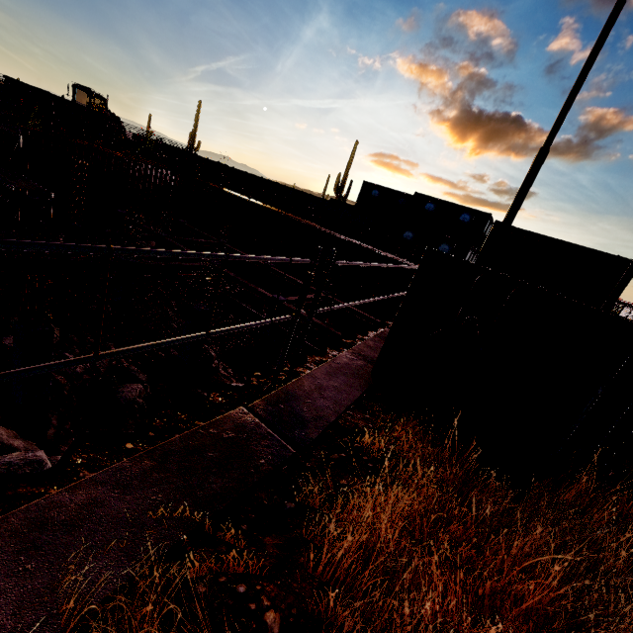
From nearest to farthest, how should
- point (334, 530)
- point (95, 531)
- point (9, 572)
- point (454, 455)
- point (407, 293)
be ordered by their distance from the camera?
point (9, 572) < point (95, 531) < point (334, 530) < point (454, 455) < point (407, 293)

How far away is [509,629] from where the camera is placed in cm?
160

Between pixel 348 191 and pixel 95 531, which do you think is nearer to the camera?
pixel 95 531

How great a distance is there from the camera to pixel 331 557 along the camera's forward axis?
164cm

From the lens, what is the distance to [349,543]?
1.73 metres

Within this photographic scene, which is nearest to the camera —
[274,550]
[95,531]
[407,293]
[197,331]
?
[95,531]

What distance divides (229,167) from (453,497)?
35.7 m

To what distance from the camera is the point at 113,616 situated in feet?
4.15

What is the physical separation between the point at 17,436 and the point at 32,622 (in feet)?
33.5

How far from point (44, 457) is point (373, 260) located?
2049cm

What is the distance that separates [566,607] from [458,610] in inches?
24.3

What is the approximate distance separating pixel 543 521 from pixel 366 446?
1.36 meters

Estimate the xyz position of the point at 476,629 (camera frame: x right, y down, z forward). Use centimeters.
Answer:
(82, 162, 163)

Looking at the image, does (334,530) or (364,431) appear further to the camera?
(364,431)

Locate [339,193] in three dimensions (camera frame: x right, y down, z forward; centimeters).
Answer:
(285, -1508, 3875)

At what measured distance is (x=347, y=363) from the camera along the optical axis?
13.3 feet

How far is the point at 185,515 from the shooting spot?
1.68 metres

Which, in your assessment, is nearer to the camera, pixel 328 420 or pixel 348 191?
pixel 328 420

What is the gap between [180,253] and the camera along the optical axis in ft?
5.00

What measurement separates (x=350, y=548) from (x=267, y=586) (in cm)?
52

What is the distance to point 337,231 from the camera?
2716cm

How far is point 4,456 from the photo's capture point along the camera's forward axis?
23.5 ft

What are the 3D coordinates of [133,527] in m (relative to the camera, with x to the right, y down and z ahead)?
(-0.90, 1.03, 1.55)
